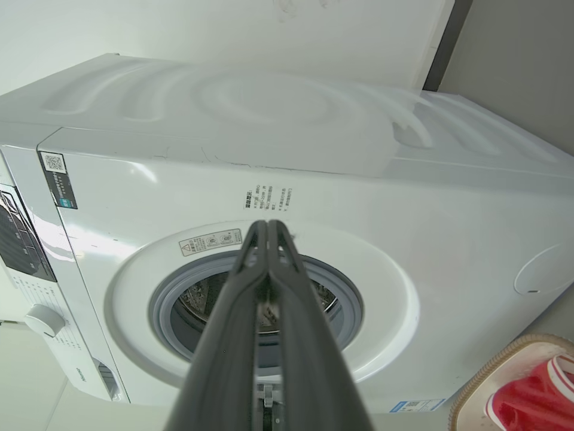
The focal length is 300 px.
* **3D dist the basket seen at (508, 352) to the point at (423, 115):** 39.9 cm.
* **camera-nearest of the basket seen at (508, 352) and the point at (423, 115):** The basket seen at (508, 352).
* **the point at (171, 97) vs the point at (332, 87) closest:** The point at (171, 97).
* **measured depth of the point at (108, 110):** 35.1 cm.
